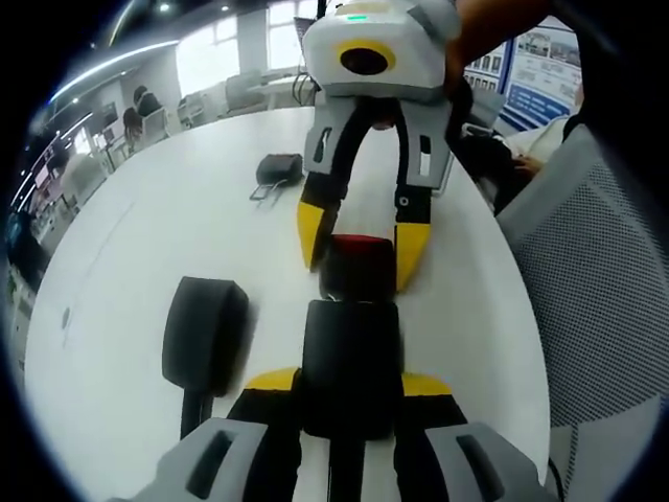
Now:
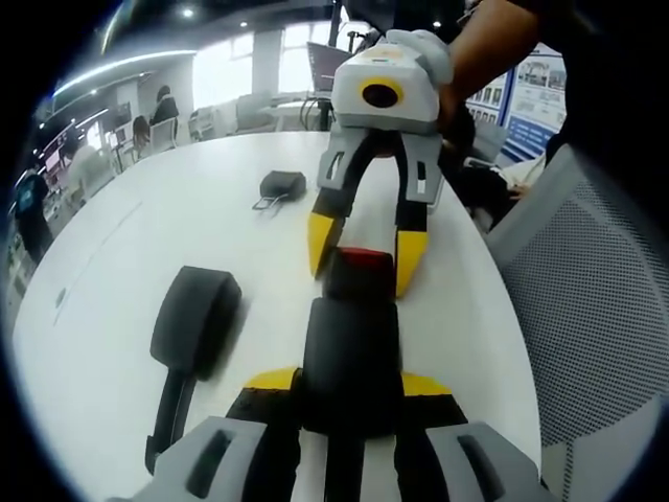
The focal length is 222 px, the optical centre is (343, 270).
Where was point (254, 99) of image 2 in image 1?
[243, 79]
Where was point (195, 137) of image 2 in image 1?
[187, 123]
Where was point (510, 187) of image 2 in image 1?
[515, 157]
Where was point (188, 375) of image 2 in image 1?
[205, 394]
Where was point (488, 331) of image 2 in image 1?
[502, 320]
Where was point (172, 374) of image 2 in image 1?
[189, 396]
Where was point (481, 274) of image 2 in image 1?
[494, 258]
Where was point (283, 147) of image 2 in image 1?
[278, 127]
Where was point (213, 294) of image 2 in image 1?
[219, 306]
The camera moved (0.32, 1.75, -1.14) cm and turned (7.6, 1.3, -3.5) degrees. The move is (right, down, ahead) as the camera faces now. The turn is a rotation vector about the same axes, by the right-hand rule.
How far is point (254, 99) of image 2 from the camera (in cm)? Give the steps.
Match in image 1: (243, 79)
Lens distortion: too large to triangulate
Depth ≈ 245.6 cm
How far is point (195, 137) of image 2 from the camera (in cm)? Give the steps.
Match in image 1: (187, 123)
Lens distortion: too large to triangulate
Depth ≈ 281.9 cm
